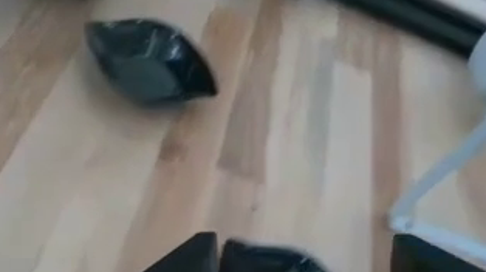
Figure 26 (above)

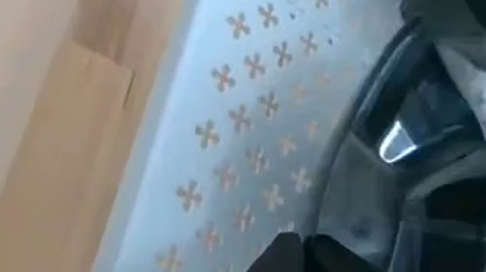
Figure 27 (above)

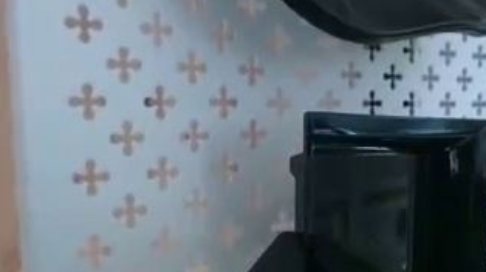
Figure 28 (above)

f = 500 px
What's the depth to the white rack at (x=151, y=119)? 4.5 inches
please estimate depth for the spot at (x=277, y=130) 5.1 inches
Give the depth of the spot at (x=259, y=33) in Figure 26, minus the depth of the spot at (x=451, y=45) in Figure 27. 12.7 inches
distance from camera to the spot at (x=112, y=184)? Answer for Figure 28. 4.3 inches
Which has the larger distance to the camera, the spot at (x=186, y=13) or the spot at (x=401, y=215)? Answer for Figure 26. The spot at (x=186, y=13)
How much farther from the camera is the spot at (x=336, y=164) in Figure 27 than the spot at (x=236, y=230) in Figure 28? 1.0 inches
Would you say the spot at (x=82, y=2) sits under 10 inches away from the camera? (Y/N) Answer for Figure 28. Y
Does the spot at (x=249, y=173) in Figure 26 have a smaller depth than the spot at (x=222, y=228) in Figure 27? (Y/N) N
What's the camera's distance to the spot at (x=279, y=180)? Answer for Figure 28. 5.1 inches
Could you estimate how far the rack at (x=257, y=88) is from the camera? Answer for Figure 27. 5.5 inches
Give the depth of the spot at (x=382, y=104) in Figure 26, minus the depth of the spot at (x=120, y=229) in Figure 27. 15.1 inches
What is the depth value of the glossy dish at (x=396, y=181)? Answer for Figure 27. 6.3 inches
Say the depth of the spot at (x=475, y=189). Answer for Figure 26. 18.4 inches
